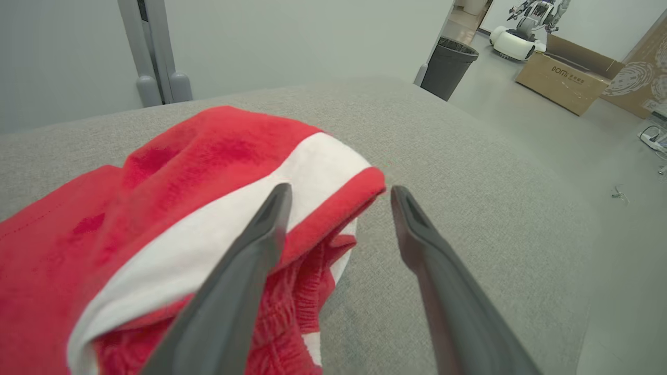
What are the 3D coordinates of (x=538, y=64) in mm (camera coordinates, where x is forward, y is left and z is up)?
(2219, -1837, 1030)

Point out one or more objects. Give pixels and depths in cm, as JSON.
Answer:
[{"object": "cardboard box", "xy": [563, 78], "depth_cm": 211.3}, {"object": "dark bin", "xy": [448, 67], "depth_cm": 119.1}]

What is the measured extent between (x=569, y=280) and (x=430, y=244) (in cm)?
32.3

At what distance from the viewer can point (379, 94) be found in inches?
20.25

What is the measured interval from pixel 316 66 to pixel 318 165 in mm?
783

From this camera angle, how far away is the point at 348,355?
0.539 ft

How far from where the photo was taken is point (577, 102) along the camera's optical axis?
82.57 inches

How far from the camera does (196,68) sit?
0.613m

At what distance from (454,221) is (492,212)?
74 millimetres

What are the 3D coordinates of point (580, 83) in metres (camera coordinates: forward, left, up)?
(2.040, -2.071, 0.798)

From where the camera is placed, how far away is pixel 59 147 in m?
0.235

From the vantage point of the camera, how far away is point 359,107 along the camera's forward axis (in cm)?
43.8

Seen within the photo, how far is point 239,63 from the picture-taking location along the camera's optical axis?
66.9 cm

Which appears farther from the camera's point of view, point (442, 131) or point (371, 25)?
point (371, 25)

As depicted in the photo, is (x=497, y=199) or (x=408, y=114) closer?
(x=497, y=199)

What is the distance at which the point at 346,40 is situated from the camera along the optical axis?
32.27 inches

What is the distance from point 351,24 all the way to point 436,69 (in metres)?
0.599
